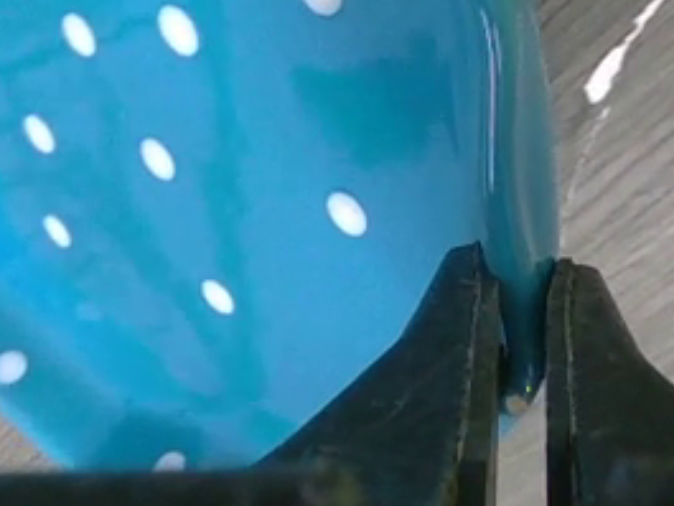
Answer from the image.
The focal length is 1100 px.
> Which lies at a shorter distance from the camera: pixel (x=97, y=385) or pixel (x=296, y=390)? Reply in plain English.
Pixel (x=296, y=390) is in front.
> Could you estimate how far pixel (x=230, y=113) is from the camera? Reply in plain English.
Pixel (x=230, y=113) sits about 198 millimetres away.
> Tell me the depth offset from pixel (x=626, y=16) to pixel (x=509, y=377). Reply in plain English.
Estimated -96 millimetres.
